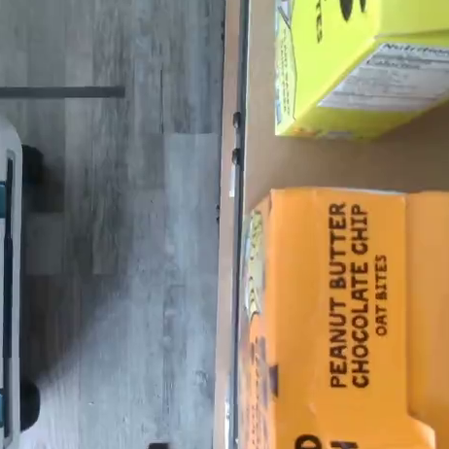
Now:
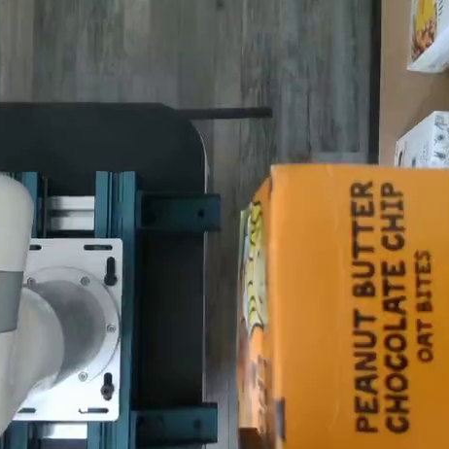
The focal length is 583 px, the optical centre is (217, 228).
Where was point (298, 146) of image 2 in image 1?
[152, 126]
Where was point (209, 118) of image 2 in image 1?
[60, 96]
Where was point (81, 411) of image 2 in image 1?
out of view
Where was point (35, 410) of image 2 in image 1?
out of view
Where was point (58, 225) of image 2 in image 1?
out of view
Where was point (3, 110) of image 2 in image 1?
out of view
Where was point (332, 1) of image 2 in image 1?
out of view
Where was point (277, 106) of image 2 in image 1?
[130, 85]
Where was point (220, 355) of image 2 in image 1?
[70, 335]
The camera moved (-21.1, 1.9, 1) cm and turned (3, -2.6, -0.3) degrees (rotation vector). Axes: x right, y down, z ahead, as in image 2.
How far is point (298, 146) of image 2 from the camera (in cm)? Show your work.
Same point in image 1: (152, 126)
Lens distortion: small
With the camera's turn undone = (152, 126) rotated by (-3, 2.6, 0.3) degrees = (180, 157)
Disparity in x = 180 - 298 = -118 px
Pixels from centre = 180 - 217 = -37 px
Depth = (focal length * move right - pixels from centre * move ahead) / disparity = (583 * (-21.1) - (-37) * 1) / (-118) = (-12301.3 - (-37)) / (-118) = -12264.3 / (-118) = 103.9 cm
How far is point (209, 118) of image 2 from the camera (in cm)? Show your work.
Same point in image 1: (60, 96)
Lens distortion: small
With the camera's turn undone = (60, 96) rotated by (-3, 2.6, 0.3) degrees = (90, 128)
Disparity in x = 90 - 209 = -119 px
Pixels from centre = 90 - 217 = -127 px
Depth = (focal length * move right - pixels from centre * move ahead) / disparity = (583 * (-21.1) - (-127) * 1) / (-119) = (-12301.3 - (-127)) / (-119) = -12174.3 / (-119) = 102.3 cm
